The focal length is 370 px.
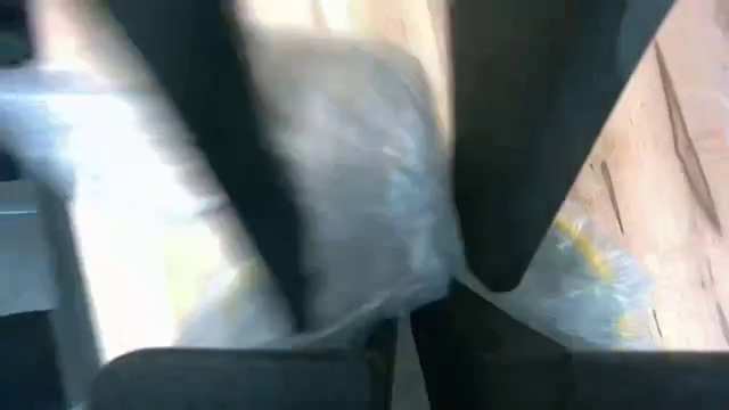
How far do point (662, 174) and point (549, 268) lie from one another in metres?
0.076

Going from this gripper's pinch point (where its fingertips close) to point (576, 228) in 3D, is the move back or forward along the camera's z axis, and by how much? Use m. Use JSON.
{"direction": "forward", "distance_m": 0.075}

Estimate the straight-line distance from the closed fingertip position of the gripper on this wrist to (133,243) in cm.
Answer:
12.8

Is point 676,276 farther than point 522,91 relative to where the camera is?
Yes

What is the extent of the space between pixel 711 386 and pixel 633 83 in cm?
19.8

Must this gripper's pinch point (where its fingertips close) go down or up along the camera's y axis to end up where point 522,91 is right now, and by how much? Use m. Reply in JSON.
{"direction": "up", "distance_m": 0.039}

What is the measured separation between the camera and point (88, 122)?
0.537 feet

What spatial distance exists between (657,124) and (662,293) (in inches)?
3.35

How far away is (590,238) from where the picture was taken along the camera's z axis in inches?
7.24

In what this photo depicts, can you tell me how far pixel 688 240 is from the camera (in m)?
0.185

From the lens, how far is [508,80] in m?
0.067

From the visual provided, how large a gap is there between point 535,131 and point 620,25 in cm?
2.1

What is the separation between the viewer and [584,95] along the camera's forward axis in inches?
2.49

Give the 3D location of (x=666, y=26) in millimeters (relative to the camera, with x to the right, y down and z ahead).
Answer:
(151, -90, 184)

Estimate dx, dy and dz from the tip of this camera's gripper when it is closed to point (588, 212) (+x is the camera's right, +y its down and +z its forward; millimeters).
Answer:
(102, -16, 76)

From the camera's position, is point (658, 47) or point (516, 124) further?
point (658, 47)

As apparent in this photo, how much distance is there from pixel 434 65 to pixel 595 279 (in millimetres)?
135

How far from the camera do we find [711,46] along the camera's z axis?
0.602 ft

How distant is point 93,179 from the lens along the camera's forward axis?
16.5 centimetres

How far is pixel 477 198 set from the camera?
8.2 cm

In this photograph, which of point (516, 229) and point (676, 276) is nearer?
point (516, 229)

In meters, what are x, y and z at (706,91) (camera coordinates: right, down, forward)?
(0.171, -0.058, 0.184)

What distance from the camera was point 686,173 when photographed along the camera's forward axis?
18.4 centimetres

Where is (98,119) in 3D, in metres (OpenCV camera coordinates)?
(-0.119, -0.039, 0.164)

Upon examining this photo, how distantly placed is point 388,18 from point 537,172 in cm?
15.0
